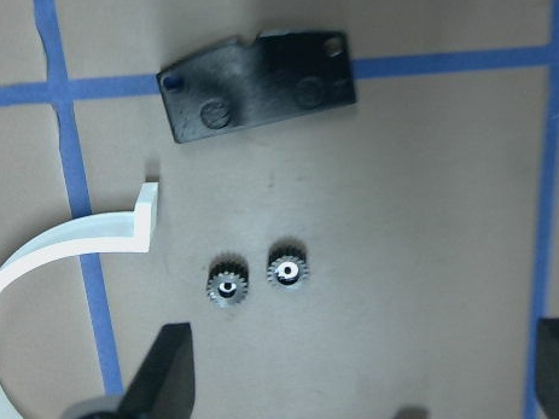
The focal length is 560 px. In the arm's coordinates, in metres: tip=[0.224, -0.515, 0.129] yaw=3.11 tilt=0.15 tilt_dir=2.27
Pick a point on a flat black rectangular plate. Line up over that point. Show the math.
Flat black rectangular plate: at (257, 83)
Where the gripper would land: (317, 187)
Error right in the image: about -0.028 m
Error up in the image: about 0.057 m
Image right, in the arm's axes = (cos(yaw), sin(yaw)) = (cos(3.11), sin(3.11)) = (-1.000, 0.032)
Image up, in the arm's axes = (-sin(yaw), cos(yaw)) = (-0.032, -1.000)
Move = error right * image right + error up * image up = -0.028 * (-1.000, 0.032) + 0.057 * (-0.032, -1.000) = (0.026, -0.058) m
Target = tip + move = (0.224, -0.515) + (0.026, -0.058) = (0.250, -0.573) m
Distance to move = sqrt(0.026^2 + (-0.058)^2) = 0.064 m
Lined up already (within 0.02 m)? 0.064 >= 0.02, so no
